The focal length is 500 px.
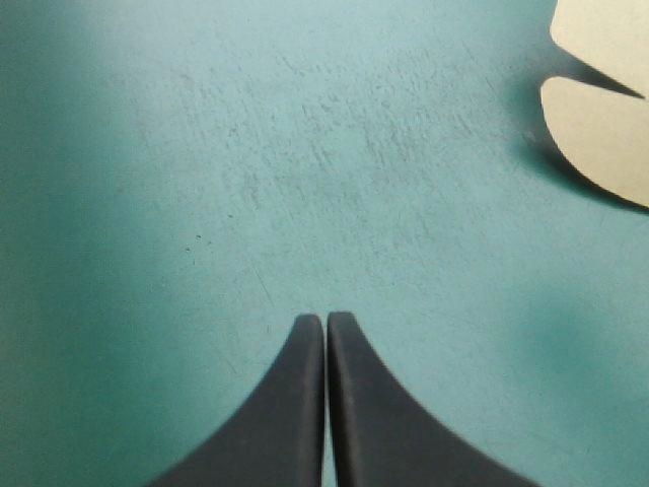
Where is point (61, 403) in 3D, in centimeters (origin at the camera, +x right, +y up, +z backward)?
(-16.0, -11.5, -31.4)

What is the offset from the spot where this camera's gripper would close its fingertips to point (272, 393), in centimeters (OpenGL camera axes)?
(-0.9, 0.3, 3.7)

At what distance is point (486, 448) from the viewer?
31.8cm

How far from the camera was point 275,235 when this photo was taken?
39.6cm

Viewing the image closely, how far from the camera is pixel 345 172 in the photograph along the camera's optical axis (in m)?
0.44

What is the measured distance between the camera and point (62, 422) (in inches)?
12.11

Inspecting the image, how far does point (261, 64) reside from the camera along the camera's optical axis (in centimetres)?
51.1

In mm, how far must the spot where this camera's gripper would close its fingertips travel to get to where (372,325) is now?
246

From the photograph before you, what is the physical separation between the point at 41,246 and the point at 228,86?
8.71 inches

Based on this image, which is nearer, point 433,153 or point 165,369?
point 165,369

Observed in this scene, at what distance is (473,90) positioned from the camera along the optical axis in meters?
0.51

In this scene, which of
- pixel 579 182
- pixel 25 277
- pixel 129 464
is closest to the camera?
pixel 129 464

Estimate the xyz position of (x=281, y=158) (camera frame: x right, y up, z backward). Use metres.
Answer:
(-0.034, 0.053, -0.442)

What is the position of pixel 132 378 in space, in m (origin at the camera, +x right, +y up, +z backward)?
(-0.121, -0.103, -0.325)

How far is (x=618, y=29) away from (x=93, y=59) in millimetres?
503

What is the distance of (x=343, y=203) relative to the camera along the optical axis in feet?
1.38

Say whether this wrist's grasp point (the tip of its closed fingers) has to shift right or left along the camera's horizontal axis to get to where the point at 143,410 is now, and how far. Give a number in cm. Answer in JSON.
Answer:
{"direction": "left", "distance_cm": 11.2}

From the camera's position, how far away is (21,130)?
43.7 cm

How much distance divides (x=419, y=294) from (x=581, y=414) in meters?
0.13

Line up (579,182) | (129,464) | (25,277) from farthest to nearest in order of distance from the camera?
(579,182)
(25,277)
(129,464)

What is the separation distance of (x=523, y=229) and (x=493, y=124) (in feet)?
0.40

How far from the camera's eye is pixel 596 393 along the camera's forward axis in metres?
0.34

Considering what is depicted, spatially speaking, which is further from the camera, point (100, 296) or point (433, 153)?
point (433, 153)

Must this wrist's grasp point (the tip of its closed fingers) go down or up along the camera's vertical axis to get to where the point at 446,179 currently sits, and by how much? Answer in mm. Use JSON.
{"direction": "up", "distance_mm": 67}

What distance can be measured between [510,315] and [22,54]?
501 mm

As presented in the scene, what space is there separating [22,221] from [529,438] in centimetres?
39.1

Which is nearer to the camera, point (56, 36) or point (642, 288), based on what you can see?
point (642, 288)
